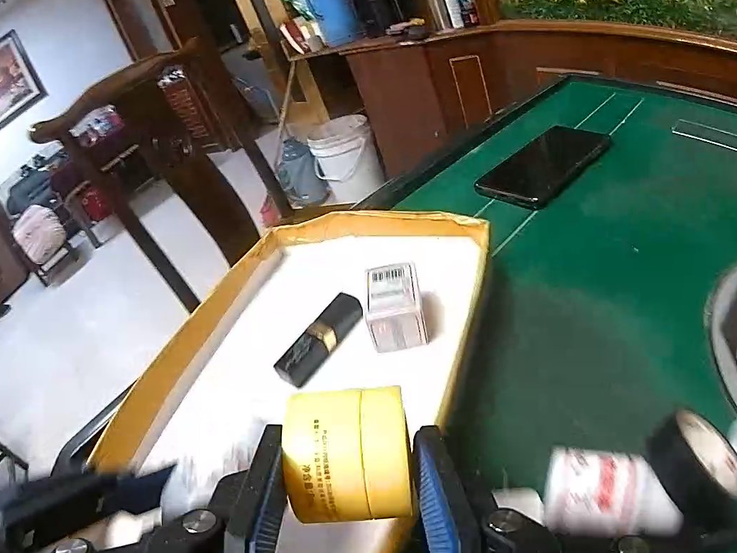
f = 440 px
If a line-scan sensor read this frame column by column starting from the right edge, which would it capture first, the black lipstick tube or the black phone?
The black phone
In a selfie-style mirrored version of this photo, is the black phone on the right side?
No
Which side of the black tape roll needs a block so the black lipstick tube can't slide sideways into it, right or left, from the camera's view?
Left
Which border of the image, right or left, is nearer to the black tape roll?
Right
